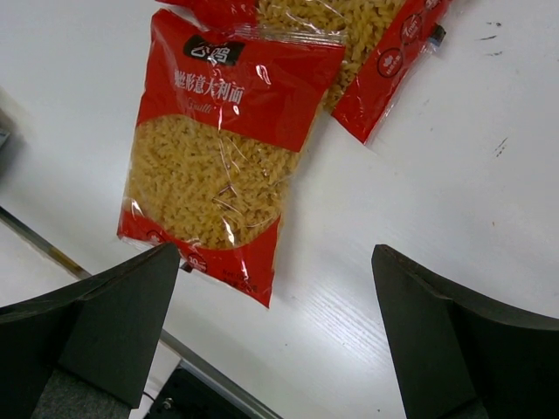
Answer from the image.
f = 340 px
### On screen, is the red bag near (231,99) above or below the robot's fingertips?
Above.

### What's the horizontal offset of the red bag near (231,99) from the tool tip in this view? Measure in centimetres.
Left by 3.8 centimetres.

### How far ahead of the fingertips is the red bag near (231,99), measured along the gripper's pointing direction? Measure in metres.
0.149 metres.

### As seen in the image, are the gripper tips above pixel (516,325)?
Yes.

